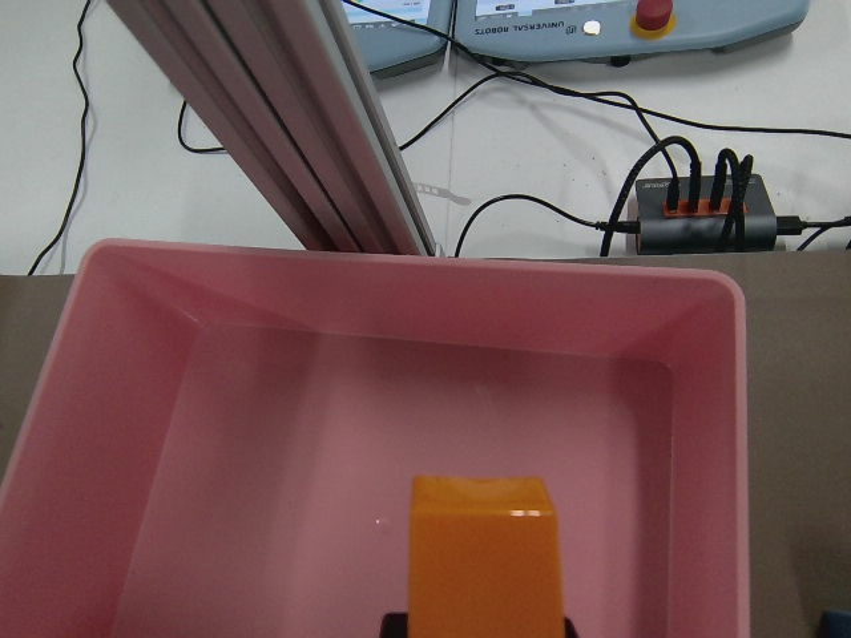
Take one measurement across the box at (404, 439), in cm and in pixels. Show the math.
Real size ≈ 32.4 cm
Opposite edges: (19, 439), (745, 439)
Size in pixels = 745 − 19 = 726 px
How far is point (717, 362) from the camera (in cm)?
26.6
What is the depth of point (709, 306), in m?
0.271
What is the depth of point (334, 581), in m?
0.338
